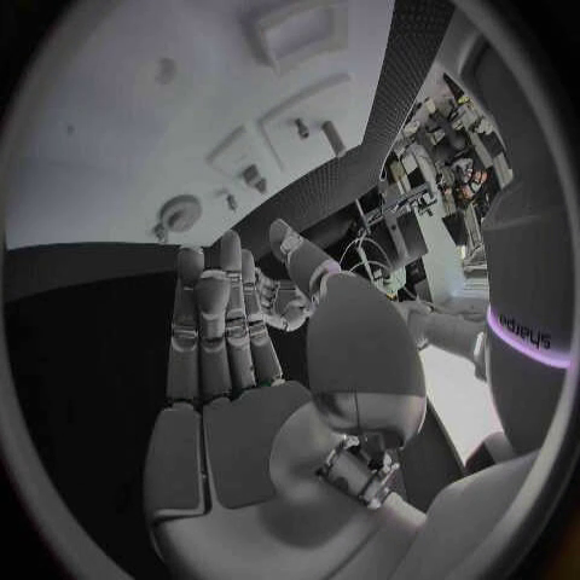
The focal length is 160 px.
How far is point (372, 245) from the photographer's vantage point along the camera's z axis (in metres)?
1.142

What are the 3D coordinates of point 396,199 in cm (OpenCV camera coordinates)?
(85.6, -55.0, 100.7)

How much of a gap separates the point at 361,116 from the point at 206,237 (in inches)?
13.57

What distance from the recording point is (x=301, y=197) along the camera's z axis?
1.276ft

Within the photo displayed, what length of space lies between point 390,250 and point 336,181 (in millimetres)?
1014

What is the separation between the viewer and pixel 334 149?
0.183 metres

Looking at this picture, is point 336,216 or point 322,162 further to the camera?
point 336,216

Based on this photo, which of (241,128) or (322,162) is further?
(322,162)

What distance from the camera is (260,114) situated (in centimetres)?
13.4

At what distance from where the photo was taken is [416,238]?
103.0cm

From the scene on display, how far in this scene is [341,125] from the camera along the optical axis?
0.190 meters

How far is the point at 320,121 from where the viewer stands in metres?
0.168

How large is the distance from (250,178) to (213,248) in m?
0.237

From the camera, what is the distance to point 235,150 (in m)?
0.163

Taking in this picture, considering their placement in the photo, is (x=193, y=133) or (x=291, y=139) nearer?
(x=193, y=133)

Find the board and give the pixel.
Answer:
(97, 134)

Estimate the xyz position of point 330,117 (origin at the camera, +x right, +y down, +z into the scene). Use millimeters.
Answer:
(60, -185, 168)

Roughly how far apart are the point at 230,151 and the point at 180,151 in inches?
2.34
